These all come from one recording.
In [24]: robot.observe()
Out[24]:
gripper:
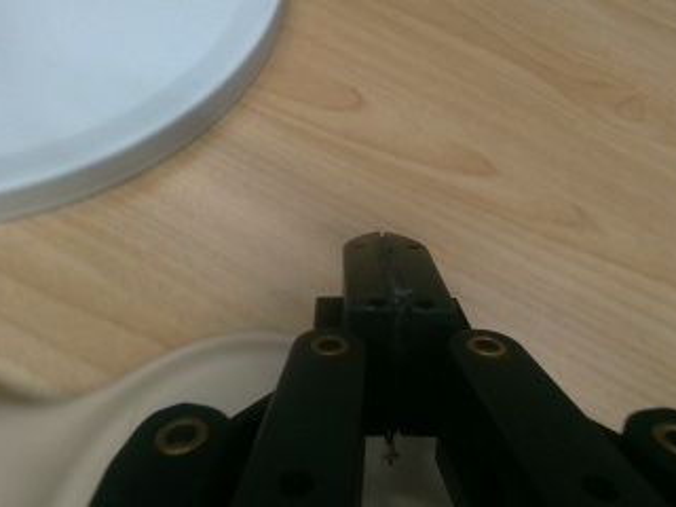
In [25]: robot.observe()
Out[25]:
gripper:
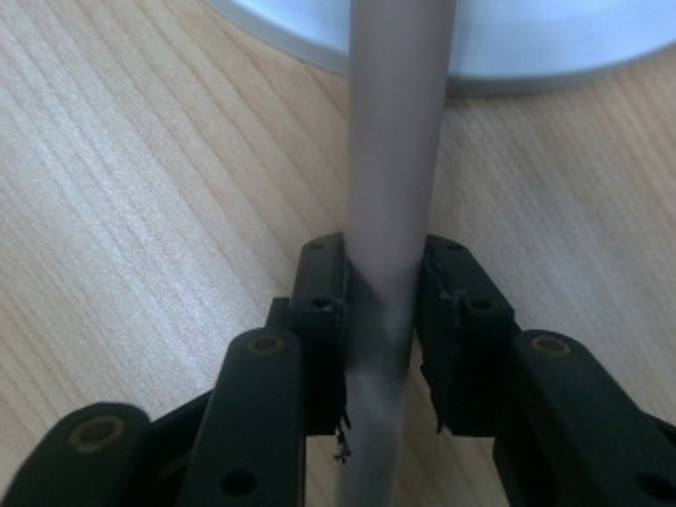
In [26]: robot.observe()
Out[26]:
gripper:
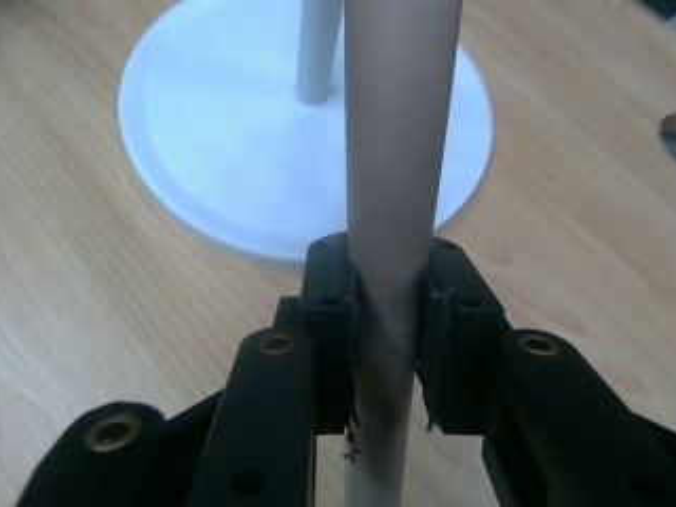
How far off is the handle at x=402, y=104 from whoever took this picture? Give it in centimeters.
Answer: 6.7 centimeters
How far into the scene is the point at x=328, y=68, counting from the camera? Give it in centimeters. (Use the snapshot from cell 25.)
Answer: 10.9 centimeters
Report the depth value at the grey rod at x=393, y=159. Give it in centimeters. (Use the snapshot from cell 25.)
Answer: 7.3 centimeters
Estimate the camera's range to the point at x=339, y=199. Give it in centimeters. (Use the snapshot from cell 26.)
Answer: 23.6 centimeters
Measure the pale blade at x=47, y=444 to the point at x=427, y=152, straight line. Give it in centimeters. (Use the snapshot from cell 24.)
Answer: 13.4 centimeters
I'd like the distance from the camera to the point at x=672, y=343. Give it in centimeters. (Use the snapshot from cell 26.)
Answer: 23.4 centimeters
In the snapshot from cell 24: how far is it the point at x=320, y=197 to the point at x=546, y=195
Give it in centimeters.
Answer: 7.7 centimeters
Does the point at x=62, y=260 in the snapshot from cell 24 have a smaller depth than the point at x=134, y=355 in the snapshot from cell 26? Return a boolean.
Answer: true
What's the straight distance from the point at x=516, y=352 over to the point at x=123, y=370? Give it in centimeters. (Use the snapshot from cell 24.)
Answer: 9.3 centimeters
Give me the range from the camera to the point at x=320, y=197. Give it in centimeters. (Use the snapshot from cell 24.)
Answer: 14.2 centimeters
